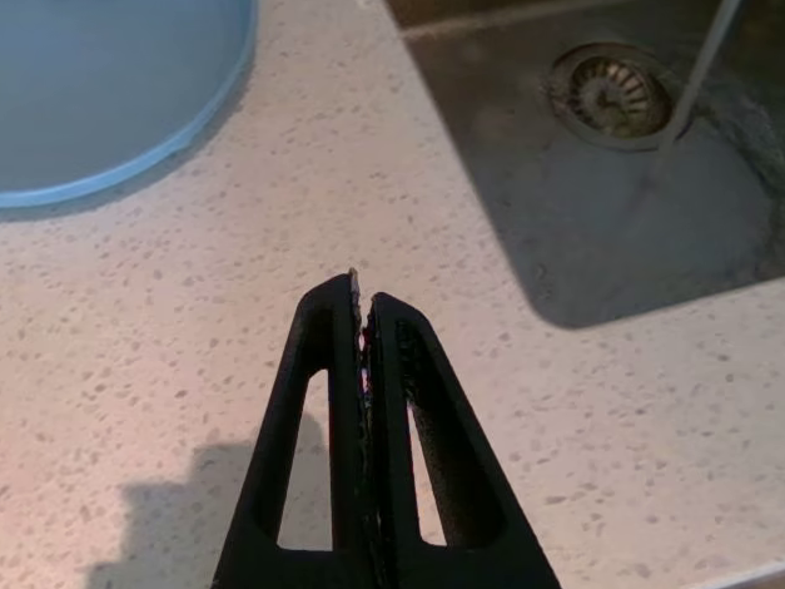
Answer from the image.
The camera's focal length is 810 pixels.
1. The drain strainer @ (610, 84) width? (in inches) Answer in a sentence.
The real-world width of the drain strainer @ (610, 84) is close to 4 in.
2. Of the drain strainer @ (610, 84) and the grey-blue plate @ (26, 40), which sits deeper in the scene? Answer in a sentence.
Between the drain strainer @ (610, 84) and the grey-blue plate @ (26, 40), the object deeper in the scene is the drain strainer.
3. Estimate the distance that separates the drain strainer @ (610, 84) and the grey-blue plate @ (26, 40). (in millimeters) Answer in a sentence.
The distance from the drain strainer @ (610, 84) to the grey-blue plate @ (26, 40) is 480 mm.
